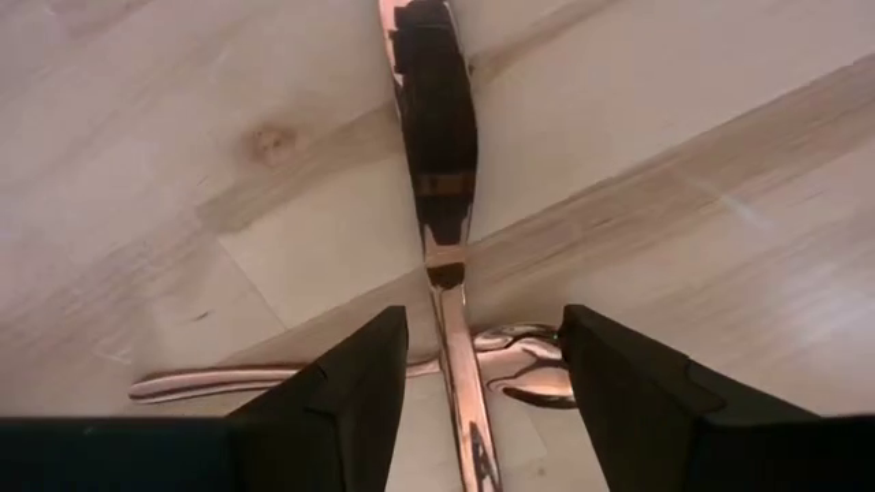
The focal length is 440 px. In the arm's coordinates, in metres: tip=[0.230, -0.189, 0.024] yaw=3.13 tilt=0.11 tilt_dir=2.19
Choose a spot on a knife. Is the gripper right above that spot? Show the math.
Knife: pixel (429, 69)
Where the gripper would land: (470, 283)
Gap right in the image ≈ -0.011 m
Gap up in the image ≈ 0.058 m
Image right, in the arm's axes = (cos(yaw), sin(yaw)) = (cos(3.13), sin(3.13)) = (-1.000, 0.012)
Image up, in the arm's axes = (-sin(yaw), cos(yaw)) = (-0.012, -1.000)
Move = gap right × image right + gap up × image up = -0.011 × (-1.000, 0.012) + 0.058 × (-0.012, -1.000) = (0.010, -0.058) m
New position = tip + move = (0.230, -0.189) + (0.010, -0.058) = (0.240, -0.247) m
Distance to move = √(0.010² + (-0.058)²) = 0.059 m
Lined up (within 0.02 m)? 0.059 ≥ 0.02, so no
